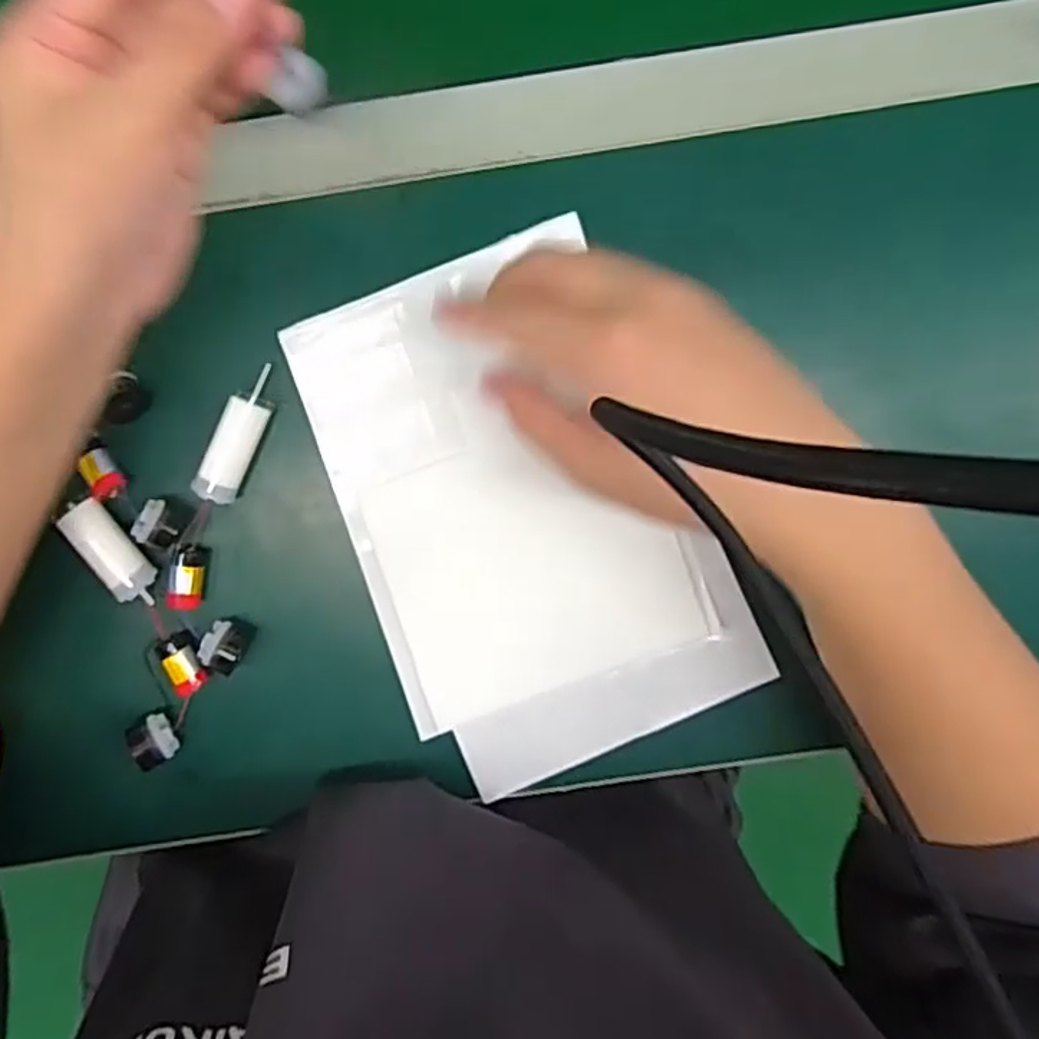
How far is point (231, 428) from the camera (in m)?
0.366
